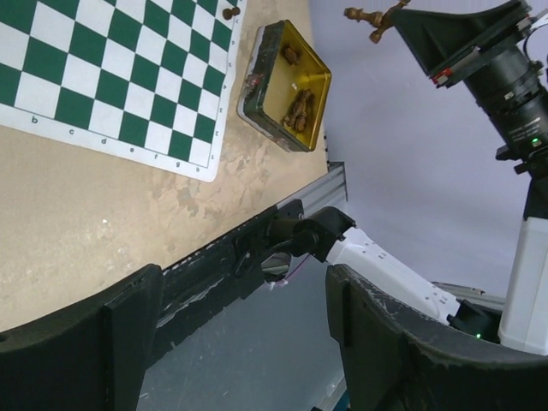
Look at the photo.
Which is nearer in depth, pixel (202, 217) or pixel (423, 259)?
Pixel (202, 217)
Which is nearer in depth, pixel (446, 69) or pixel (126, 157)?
Pixel (446, 69)
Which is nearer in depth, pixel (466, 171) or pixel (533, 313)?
Pixel (533, 313)
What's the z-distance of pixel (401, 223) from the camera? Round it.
34 inches
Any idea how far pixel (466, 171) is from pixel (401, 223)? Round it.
7 inches
